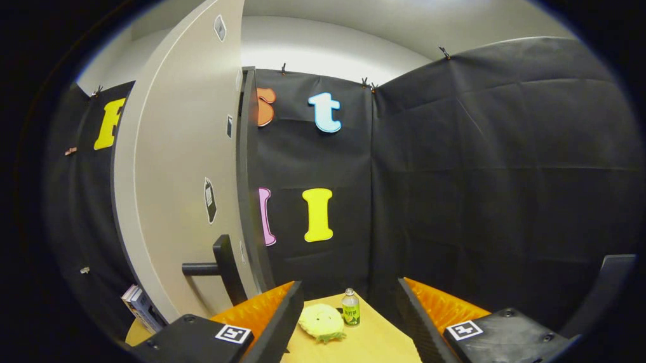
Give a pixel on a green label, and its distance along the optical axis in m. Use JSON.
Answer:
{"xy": [350, 308], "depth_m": 0.588}

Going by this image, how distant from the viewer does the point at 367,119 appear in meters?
1.17

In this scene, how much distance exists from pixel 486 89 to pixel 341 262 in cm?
120.9

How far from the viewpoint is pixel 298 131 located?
104.5cm

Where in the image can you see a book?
(140, 306)

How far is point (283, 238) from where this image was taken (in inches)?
40.19

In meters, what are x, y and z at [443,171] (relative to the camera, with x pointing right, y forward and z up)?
(0.478, 0.738, 0.056)

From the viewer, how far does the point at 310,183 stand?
1.06 m

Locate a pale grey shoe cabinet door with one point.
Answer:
[182,168]

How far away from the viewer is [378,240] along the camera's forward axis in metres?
1.12

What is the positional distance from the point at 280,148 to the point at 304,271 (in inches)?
30.01

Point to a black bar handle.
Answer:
[214,268]

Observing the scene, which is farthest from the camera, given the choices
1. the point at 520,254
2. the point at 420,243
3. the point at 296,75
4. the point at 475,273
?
the point at 296,75

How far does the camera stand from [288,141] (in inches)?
40.52

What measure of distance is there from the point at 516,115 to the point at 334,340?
1.08 m

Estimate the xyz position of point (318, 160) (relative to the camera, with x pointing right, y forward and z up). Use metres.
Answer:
(-0.025, 1.077, 0.123)

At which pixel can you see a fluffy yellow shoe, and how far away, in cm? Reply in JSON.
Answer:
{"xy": [321, 322], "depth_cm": 58.3}

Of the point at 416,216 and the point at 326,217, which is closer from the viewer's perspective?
the point at 416,216

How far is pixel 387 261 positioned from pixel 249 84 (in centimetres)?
113.5

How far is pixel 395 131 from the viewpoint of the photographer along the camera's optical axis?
100.7 cm

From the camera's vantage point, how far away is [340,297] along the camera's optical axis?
801 mm

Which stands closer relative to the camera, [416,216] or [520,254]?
[520,254]
